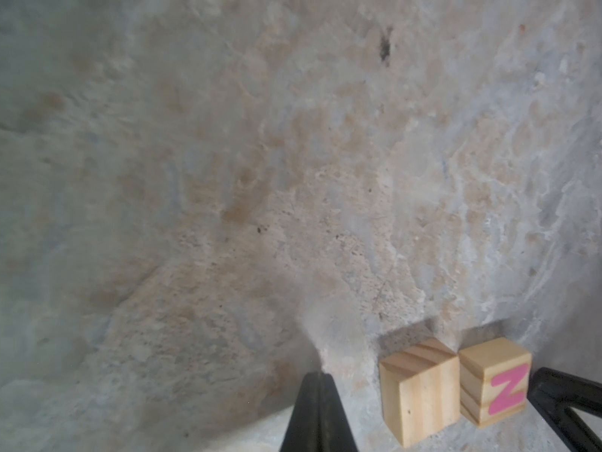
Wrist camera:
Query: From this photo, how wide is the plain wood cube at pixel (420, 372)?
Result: 3.4 cm
